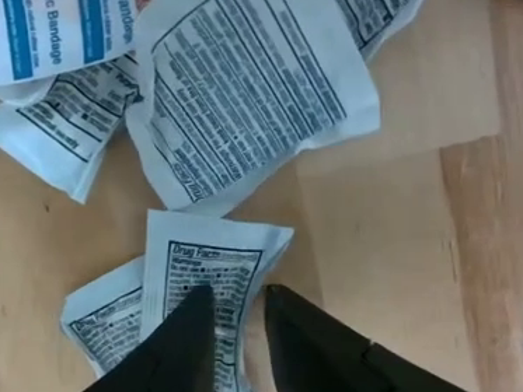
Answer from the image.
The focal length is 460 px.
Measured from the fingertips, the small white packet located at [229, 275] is 1.2 cm away.
